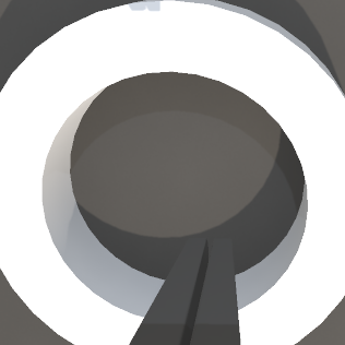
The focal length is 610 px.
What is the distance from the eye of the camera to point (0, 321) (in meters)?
0.226

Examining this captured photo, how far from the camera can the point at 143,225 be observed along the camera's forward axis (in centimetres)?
20.5

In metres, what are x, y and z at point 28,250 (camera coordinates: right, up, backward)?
(-0.042, -0.023, -0.187)

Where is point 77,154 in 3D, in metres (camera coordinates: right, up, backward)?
(-0.030, 0.006, -0.201)

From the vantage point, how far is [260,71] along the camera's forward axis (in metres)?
0.159

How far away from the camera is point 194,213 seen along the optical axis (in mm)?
201

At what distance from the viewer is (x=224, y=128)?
190 millimetres

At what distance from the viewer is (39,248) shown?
7.34 inches

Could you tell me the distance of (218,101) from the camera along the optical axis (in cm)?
18.8

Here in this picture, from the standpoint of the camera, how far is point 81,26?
163 millimetres

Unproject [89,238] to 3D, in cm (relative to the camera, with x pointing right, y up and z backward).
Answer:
(-2.7, -2.1, -20.6)

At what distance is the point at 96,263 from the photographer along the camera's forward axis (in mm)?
200
